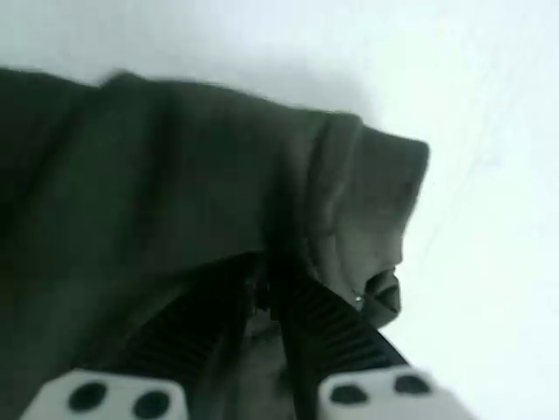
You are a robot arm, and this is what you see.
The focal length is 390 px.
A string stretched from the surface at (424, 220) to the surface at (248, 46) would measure 3.1 inches.
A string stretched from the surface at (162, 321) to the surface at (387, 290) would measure 2.7 inches.
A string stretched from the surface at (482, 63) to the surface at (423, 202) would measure 1.8 inches.
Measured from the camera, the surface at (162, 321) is 3.8 inches away.
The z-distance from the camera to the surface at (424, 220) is 5.2 inches.
